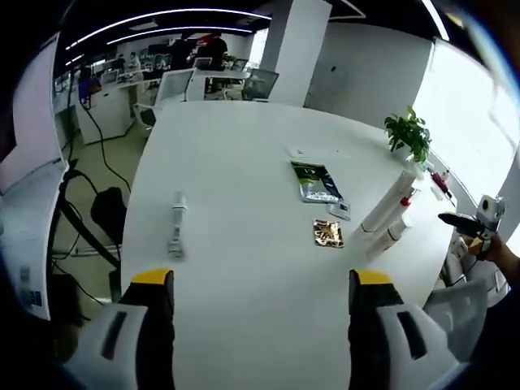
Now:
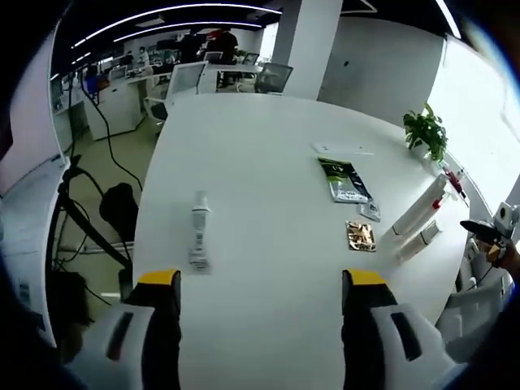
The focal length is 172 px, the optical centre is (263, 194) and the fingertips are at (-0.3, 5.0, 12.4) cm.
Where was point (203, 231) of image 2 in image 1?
[180, 225]
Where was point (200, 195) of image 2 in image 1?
[179, 195]
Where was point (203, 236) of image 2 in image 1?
[180, 229]
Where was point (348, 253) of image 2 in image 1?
[315, 248]
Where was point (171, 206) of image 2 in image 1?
[155, 206]
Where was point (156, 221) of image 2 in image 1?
[142, 219]
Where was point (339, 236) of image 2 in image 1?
[307, 234]
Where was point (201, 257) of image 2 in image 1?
[178, 246]
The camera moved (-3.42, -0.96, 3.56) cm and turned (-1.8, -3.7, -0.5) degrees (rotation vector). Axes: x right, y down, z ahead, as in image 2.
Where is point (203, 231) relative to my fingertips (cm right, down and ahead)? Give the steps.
In image 1: (180, 225)
Lens distortion: too large to triangulate
Depth by eye ≈ 21.9 cm
Right of the camera ≈ -8.1 cm
Down from the camera ≈ 4.9 cm
From the fingertips = (right, down, depth) - fingertips = (-8.1, 4.9, 21.9) - (-0.3, 5.0, 12.4) = (-7.8, -0.1, 9.5) cm
Between the fingers? no
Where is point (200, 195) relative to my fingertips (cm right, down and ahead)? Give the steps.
In image 1: (179, 195)
Lens distortion: small
Without the rotation = (179, 195) rotated by (1.8, 3.7, 0.5) degrees = (192, 189)
Disparity in x = 192 - 200 = -8 px, too small to triangulate
Depth by eye ≈ 26.5 cm
Right of the camera ≈ -10.2 cm
Down from the camera ≈ 0.1 cm
From the fingertips = (right, down, depth) - fingertips = (-10.2, 0.1, 26.5) - (-0.3, 5.0, 12.4) = (-9.9, -4.9, 14.1) cm
Between the fingers? no
